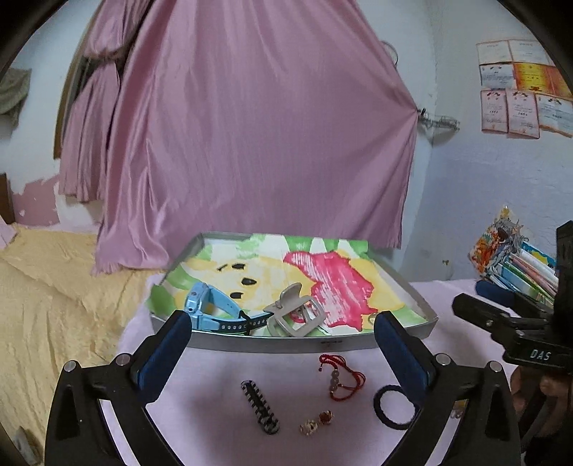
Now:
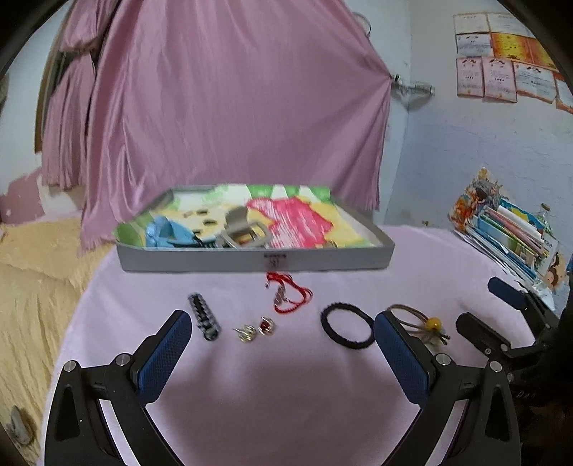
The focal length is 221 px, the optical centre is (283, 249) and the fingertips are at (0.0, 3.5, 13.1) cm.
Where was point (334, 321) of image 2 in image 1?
[386, 405]
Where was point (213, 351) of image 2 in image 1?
[274, 446]
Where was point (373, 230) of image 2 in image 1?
[413, 296]
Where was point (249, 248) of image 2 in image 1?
[305, 334]
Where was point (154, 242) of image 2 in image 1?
[196, 318]
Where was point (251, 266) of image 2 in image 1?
[304, 350]
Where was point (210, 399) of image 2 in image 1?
out of view
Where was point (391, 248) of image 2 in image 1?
[435, 322]
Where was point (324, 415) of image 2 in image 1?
out of view
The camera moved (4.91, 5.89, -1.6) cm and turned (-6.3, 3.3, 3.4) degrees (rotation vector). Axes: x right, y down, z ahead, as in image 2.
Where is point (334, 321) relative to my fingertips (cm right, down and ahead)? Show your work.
Match in image 1: (386, 405)
Lens distortion: too large to triangulate
Depth by eye ≈ 19.3 cm
Right of the camera ≈ 4.8 cm
Down from the camera ≈ 6.6 cm
Offset = (right, down, depth) - fingertips = (4.8, 6.6, 19.3) - (0.0, 3.5, 13.1) = (4.8, 3.1, 6.2) cm
Between the fingers? no
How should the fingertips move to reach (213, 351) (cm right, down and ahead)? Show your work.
Match in image 1: (274, 446)
Lens distortion: too large to triangulate
Depth by eye ≈ 15.0 cm
Right of the camera ≈ -5.3 cm
Down from the camera ≈ 7.8 cm
Offset = (right, down, depth) - fingertips = (-5.3, 7.8, 15.0) - (0.0, 3.5, 13.1) = (-5.3, 4.3, 1.9) cm
Between the fingers? no
